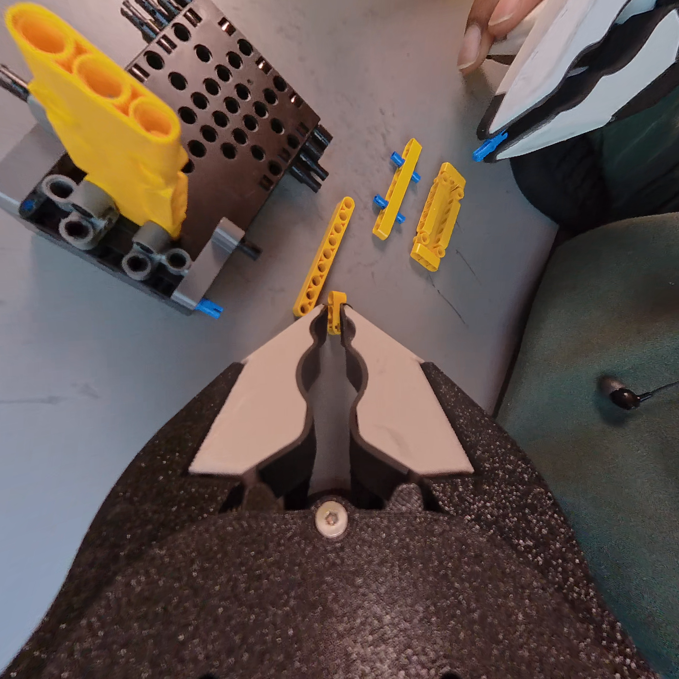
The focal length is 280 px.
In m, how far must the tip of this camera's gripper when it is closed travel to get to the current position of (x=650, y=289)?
0.222

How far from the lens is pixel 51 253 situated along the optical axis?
4.02 inches

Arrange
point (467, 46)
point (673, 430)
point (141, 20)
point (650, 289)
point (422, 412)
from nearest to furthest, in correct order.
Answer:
point (422, 412)
point (141, 20)
point (467, 46)
point (673, 430)
point (650, 289)

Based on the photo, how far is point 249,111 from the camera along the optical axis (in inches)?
4.45

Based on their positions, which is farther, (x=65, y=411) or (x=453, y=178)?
(x=453, y=178)

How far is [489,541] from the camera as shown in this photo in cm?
4.9

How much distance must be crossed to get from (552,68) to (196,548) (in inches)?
7.31

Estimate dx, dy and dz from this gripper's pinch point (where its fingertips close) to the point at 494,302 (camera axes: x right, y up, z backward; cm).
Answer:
(12.8, 1.6, -8.2)

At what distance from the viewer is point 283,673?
0.121 ft

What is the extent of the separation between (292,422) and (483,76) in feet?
0.991

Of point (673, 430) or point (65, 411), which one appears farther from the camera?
point (673, 430)

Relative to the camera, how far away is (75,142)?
0.061 meters

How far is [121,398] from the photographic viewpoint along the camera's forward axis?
112mm

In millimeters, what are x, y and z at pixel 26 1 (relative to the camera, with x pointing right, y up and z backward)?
(-106, 114, -96)

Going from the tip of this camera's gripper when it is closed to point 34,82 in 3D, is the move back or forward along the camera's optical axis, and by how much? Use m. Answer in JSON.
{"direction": "back", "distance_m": 0.104}

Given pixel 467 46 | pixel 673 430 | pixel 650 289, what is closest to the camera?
pixel 467 46

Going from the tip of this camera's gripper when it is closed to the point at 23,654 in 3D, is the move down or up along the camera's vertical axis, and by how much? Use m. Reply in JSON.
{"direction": "down", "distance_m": 0.060}

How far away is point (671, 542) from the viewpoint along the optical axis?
0.148m

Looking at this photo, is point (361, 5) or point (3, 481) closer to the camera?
point (3, 481)

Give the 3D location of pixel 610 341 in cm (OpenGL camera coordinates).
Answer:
(18.5, -0.1, -19.5)

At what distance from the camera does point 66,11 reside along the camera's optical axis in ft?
0.340

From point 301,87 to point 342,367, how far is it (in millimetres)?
151

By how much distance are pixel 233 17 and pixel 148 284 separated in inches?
5.39

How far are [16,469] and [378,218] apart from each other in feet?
0.639

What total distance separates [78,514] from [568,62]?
0.253 metres

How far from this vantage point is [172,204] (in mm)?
71

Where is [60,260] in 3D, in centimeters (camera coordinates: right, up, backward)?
(-10.1, 2.9, -10.3)
